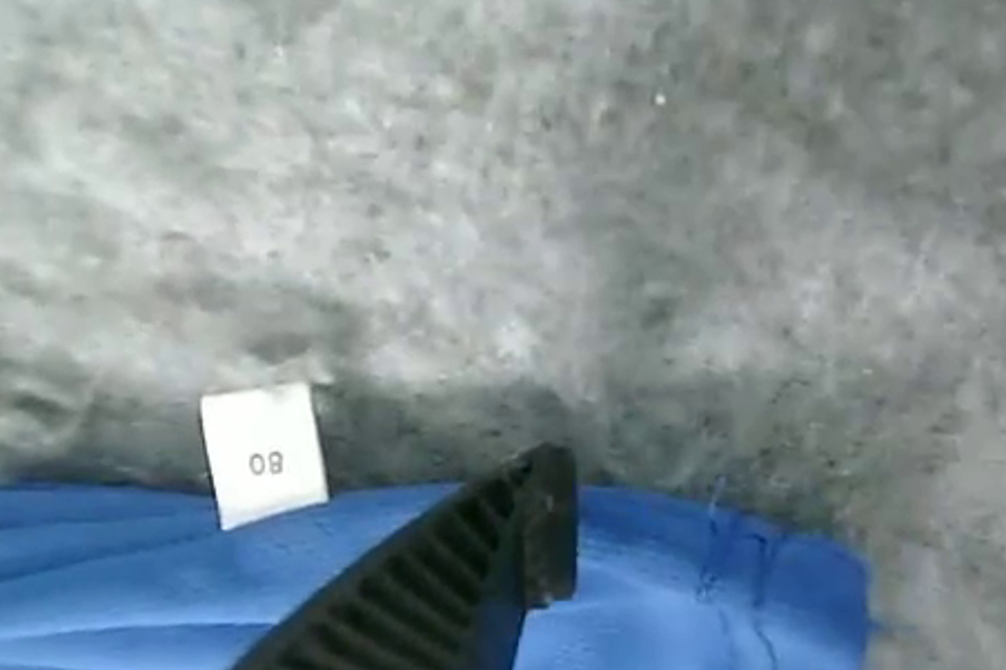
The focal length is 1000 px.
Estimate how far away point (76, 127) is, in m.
0.12
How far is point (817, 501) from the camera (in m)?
0.14
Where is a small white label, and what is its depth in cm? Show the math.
Position in the image: (265, 457)
Opposite edges: (253, 391), (274, 514)
Span in pixels = √((274 - 253)² + (514 - 391)²) = 125 px
Real span ≈ 1.7 cm
Distance = focal length × real span / span in pixels = 1000 × 1.7 / 125 = 13.6 cm
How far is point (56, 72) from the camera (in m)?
0.11
